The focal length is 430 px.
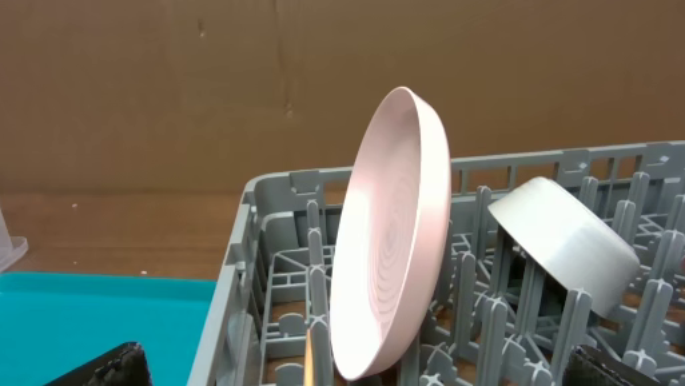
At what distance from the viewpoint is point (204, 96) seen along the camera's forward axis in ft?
1.980

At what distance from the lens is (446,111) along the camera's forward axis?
1.899 ft

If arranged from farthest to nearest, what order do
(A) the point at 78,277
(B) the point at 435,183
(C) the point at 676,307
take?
(A) the point at 78,277, (C) the point at 676,307, (B) the point at 435,183

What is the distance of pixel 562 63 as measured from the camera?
1.778 feet

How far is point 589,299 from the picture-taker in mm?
249

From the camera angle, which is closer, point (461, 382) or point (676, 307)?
point (461, 382)

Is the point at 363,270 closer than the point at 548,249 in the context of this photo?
No

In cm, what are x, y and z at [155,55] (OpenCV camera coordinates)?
(-24.8, -18.2, 58.6)

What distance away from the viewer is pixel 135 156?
0.650 m

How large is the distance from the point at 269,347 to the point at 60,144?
1.709ft

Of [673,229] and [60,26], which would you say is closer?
[673,229]

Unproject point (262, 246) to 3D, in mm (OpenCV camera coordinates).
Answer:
(-76, 51, 413)

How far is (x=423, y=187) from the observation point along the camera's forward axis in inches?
7.92

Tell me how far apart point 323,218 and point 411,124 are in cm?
18.1

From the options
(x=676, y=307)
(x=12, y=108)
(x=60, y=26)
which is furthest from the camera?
(x=12, y=108)

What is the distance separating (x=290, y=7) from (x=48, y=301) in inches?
16.61

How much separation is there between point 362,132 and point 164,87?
278mm

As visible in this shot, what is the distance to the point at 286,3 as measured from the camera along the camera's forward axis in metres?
0.545

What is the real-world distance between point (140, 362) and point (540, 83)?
57.7 cm

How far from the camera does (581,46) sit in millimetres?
532

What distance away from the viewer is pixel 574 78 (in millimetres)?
547

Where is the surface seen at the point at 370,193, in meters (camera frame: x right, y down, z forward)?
(0.023, 0.000, 0.351)

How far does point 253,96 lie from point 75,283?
311 millimetres
